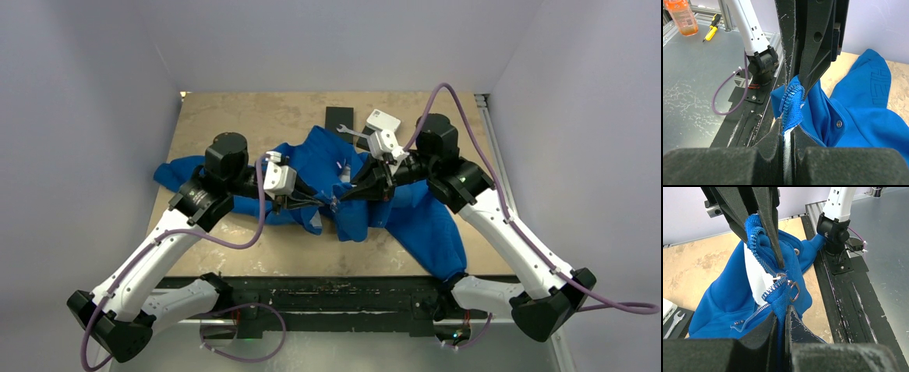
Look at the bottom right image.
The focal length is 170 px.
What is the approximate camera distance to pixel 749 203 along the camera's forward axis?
148 millimetres

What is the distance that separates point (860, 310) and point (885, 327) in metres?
0.072

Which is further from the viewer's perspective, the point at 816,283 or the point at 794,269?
the point at 816,283

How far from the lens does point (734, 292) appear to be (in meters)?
0.426

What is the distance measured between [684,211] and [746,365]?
0.855m

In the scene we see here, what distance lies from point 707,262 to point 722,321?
0.316 m

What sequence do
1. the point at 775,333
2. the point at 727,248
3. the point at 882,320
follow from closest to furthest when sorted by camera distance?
the point at 775,333, the point at 882,320, the point at 727,248

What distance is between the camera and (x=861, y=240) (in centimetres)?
57.5

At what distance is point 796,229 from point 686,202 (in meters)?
0.457

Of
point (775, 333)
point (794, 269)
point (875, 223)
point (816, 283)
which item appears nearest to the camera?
point (775, 333)

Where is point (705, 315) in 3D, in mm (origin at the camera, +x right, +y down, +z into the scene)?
(-224, 99, 472)

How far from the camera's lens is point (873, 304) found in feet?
1.481

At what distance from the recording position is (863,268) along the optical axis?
51.7 cm

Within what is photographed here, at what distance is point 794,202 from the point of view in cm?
73.6

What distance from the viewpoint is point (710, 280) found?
0.624 m

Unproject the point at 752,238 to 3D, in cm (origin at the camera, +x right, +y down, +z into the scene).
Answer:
(-2.4, -2.9, 11.9)

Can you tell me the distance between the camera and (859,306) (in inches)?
18.08

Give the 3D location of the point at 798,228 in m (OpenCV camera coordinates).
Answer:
(0.050, -0.211, 0.691)

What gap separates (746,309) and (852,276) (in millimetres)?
333

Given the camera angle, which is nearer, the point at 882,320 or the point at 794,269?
the point at 794,269

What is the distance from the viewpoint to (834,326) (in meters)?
0.454

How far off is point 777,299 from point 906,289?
482 mm

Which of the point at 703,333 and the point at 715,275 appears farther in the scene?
the point at 715,275
